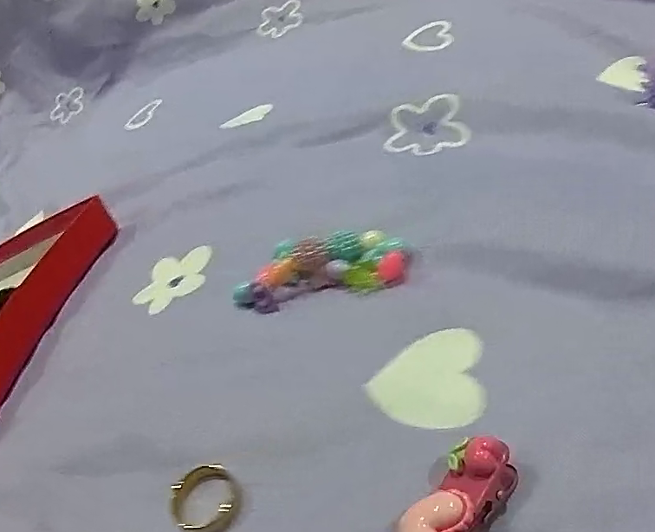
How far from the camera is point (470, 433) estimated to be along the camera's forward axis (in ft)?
0.447

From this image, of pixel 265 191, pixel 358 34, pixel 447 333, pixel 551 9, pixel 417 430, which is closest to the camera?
pixel 417 430

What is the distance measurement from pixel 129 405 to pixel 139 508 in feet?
0.165

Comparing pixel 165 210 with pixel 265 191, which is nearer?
pixel 265 191

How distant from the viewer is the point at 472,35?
350 mm

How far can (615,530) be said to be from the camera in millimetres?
100

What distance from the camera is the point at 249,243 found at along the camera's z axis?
24.9cm

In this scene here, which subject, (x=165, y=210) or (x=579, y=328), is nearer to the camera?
(x=579, y=328)

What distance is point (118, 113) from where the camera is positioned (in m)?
0.472

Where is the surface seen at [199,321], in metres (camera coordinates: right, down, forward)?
(-0.054, 0.021, 0.220)

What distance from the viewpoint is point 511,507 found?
115mm

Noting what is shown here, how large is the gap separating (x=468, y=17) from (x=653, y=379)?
1.072 feet

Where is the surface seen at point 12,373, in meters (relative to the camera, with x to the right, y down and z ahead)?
(-0.171, 0.045, 0.248)

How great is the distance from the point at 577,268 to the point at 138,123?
389 mm

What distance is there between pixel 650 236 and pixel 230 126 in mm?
276

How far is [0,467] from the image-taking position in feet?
0.657

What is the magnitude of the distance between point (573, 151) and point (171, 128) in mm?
294

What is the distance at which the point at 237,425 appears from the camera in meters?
0.169

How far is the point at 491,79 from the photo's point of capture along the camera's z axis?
0.304 m

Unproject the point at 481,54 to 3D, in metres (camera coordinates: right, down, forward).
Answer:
(0.095, -0.148, 0.331)

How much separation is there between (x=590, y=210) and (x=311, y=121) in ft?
0.594

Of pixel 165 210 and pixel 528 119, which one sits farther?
pixel 165 210

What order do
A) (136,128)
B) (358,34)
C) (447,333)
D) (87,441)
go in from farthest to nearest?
(136,128) > (358,34) > (87,441) > (447,333)
